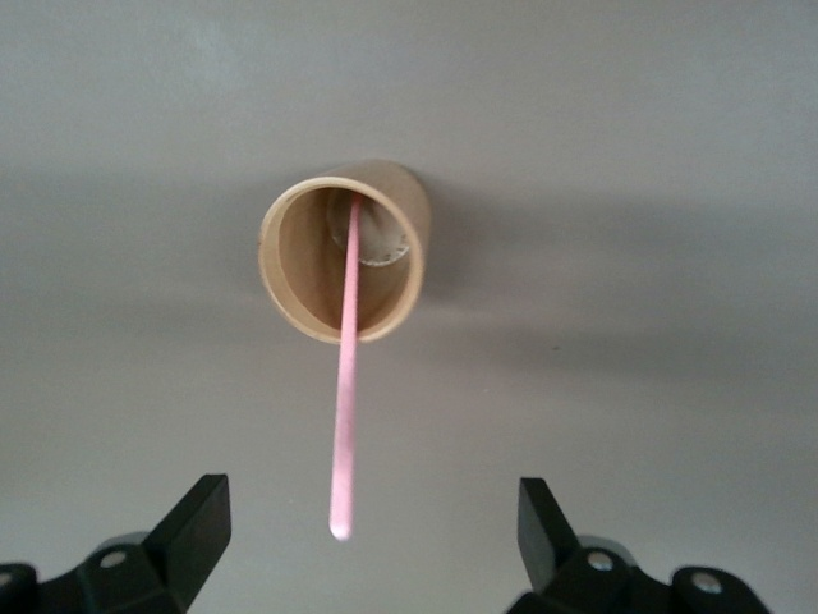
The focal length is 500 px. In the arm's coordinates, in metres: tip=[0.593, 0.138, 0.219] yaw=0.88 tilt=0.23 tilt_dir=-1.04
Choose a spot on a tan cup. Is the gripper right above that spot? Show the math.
Tan cup: pixel (299, 252)
Spot straight below the gripper: (416, 293)
Error right in the picture ≈ -0.060 m
Error up in the picture ≈ 0.050 m
Picture right, in the arm's axes = (cos(yaw), sin(yaw)) = (cos(0.88), sin(0.88)) = (0.637, 0.771)
Picture up, in the arm's axes = (-sin(yaw), cos(yaw)) = (-0.771, 0.637)
Move = error right · picture right + error up · picture up = -0.060 · (0.637, 0.771) + 0.050 · (-0.771, 0.637) = (-0.077, -0.014) m
New position = tip + move = (0.593, 0.138) + (-0.077, -0.014) = (0.516, 0.124) m
Length of the move = √((-0.077)² + (-0.014)²) = 0.078 m
Lined up (within 0.02 m)? 0.078 ≥ 0.02, so no
